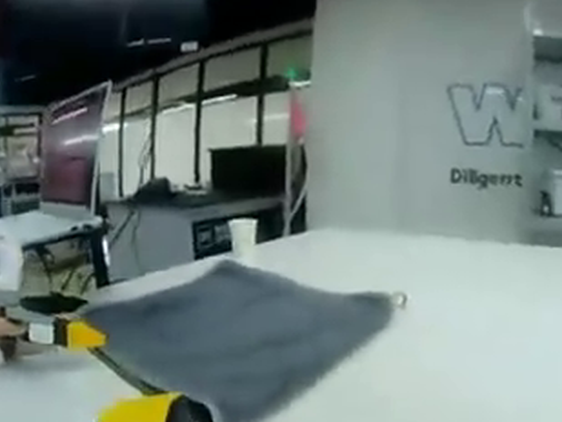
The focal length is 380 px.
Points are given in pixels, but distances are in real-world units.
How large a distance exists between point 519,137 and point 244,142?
2940 millimetres

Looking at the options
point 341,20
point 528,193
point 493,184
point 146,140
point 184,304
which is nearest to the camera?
point 184,304

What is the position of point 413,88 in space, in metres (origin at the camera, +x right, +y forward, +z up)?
(0.978, 2.735, 0.965)

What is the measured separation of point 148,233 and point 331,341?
232.3 cm

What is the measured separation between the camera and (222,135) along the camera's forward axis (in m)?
4.55

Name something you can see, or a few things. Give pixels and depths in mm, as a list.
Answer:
- towel [233, 331]: 478 mm

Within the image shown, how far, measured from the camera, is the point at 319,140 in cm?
308.3

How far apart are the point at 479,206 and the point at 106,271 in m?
2.54

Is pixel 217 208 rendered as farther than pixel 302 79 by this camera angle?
No

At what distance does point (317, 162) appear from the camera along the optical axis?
310.6cm

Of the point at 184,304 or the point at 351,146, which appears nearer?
the point at 184,304

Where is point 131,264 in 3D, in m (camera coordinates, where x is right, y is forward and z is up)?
(-1.121, 2.665, -0.365)

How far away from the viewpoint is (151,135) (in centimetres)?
532.8

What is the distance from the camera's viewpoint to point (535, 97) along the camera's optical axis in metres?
1.88

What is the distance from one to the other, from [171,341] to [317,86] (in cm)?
288.0

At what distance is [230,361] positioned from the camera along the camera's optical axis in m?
0.40

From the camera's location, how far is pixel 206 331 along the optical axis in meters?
0.48

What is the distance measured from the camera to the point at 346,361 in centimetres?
39.7
